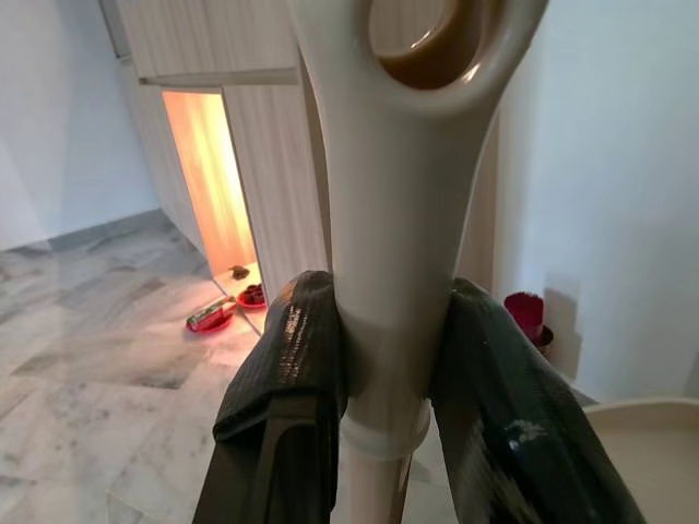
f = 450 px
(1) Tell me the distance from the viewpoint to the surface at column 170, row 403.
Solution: 47.5 inches
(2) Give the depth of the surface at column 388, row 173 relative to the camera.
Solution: 2.4 inches
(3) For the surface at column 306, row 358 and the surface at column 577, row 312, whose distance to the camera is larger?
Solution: the surface at column 577, row 312
